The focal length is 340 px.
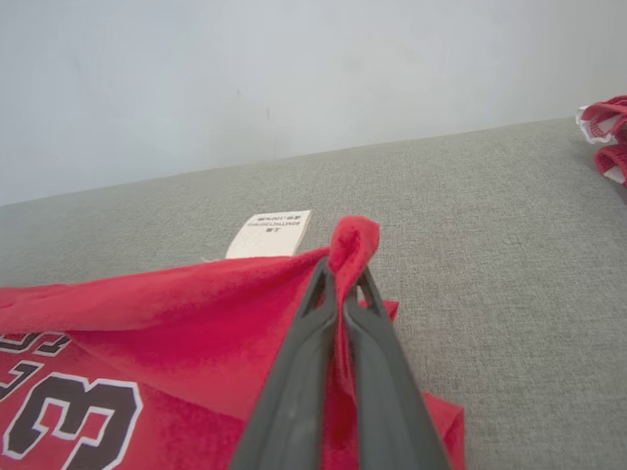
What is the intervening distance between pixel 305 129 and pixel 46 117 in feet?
1.46

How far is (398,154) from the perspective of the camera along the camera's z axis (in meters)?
0.33

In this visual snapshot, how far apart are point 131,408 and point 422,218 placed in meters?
0.20

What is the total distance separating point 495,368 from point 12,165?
2.865 ft

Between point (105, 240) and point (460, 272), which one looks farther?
point (105, 240)

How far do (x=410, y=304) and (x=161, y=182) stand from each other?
1.164 ft

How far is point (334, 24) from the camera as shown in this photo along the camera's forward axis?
17.90 inches

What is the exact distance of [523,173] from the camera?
0.24 metres

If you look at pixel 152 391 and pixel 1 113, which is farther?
pixel 1 113

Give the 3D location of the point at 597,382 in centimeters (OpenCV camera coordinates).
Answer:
(11.8, 6.1, 12.1)

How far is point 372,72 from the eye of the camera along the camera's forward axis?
0.48 metres

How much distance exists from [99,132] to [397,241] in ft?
1.98

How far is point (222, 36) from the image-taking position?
1.610 feet

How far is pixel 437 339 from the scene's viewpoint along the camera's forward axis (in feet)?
0.51

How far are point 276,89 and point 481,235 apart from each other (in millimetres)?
415

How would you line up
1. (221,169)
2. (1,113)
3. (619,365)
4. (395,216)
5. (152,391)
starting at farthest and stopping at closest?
(1,113) → (221,169) → (395,216) → (152,391) → (619,365)

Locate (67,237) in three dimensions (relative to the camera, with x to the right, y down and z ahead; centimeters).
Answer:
(-23.8, 0.3, 34.8)

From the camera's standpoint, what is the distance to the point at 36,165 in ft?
2.22

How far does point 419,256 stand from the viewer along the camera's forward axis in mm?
201

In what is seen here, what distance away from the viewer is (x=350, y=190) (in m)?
0.28

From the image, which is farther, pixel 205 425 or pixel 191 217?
pixel 191 217

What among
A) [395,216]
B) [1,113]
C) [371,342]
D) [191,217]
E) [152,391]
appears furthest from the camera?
[1,113]

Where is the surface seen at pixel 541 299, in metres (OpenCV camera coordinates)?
(0.116, 0.033, 0.156)
